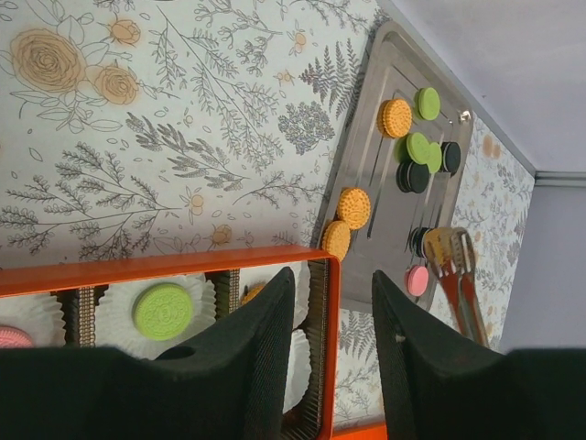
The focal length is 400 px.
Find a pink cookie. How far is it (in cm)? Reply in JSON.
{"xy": [417, 277], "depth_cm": 57.0}
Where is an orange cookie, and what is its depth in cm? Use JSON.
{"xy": [355, 201], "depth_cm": 45.8}
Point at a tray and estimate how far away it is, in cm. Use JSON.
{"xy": [401, 71], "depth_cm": 50.9}
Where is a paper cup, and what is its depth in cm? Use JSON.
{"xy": [118, 334], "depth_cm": 29.4}
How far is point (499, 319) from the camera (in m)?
0.818
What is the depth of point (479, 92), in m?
0.657
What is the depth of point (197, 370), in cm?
4.8
